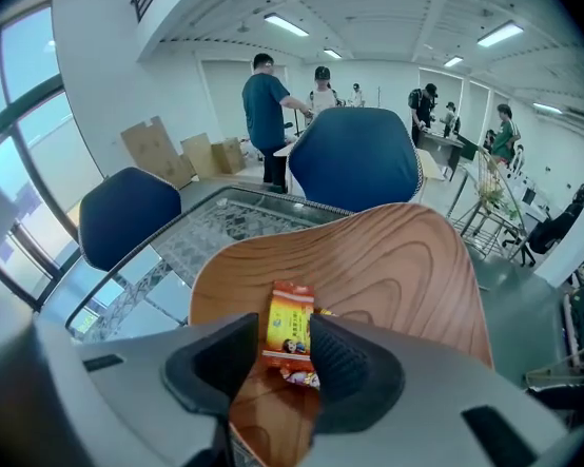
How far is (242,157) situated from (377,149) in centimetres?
339.8

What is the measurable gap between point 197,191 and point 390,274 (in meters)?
2.980

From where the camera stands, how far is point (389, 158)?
1.375ft

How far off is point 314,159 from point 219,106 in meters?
3.688

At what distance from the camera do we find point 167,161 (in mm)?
2106

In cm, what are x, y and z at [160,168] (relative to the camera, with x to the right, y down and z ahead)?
(-213.7, -110.4, 204.7)

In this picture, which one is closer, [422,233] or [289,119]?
[422,233]

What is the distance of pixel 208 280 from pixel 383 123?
0.591m

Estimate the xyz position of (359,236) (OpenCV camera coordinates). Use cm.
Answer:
(7.6, 0.3, 17.1)

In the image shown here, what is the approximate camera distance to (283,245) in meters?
0.166

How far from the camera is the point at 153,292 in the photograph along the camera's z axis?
0.216m

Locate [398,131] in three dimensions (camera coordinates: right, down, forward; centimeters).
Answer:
(32.4, -30.9, 38.8)

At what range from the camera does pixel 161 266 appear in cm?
26.0

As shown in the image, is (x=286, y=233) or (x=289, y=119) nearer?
(x=286, y=233)

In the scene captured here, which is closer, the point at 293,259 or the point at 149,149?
the point at 293,259

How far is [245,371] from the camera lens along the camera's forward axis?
0.075 metres

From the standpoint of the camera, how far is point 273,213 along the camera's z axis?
1.127ft

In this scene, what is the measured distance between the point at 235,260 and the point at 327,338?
0.319 ft

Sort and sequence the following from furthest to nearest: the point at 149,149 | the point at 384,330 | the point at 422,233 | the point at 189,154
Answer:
the point at 189,154 > the point at 149,149 > the point at 422,233 > the point at 384,330

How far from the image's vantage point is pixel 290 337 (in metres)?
0.113

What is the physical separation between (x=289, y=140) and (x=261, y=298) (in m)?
4.177

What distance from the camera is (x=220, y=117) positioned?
112.43 inches

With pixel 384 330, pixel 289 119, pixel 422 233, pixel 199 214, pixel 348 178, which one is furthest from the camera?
pixel 289 119
